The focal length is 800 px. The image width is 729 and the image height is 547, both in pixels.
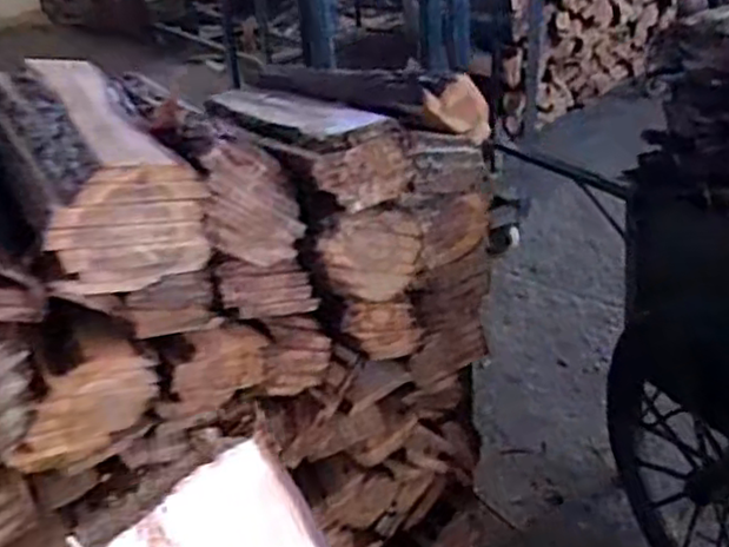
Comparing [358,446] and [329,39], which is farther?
[329,39]

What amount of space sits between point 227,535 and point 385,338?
0.869 m

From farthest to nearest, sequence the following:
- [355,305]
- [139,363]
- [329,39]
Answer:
1. [329,39]
2. [355,305]
3. [139,363]

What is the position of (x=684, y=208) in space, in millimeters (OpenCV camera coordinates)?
(662, -135, 1665)

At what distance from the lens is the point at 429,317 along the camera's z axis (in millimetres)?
1186

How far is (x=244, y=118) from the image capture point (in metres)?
1.161

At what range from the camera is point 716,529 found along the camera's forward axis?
1.609 metres

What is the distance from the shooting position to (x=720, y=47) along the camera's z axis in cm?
155.5

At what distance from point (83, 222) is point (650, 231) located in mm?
1340

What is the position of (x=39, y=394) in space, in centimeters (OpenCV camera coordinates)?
(-33.2, 12.3, 80.8)

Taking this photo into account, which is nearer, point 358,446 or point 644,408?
point 358,446

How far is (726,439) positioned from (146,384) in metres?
1.202

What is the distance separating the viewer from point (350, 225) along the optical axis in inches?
39.16

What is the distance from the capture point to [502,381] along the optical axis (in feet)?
7.765

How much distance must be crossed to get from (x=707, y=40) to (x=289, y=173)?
1.037 m

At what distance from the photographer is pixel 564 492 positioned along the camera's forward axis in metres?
2.053

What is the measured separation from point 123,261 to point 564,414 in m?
1.760

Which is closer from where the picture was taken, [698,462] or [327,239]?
[327,239]

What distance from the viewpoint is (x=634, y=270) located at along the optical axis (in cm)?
181.6

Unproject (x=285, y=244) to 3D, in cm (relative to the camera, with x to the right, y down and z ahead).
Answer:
(-9.4, -3.4, 95.2)

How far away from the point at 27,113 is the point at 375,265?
18.51 inches

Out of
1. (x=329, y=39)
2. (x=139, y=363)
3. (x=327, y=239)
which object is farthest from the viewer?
(x=329, y=39)

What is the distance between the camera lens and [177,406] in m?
0.926
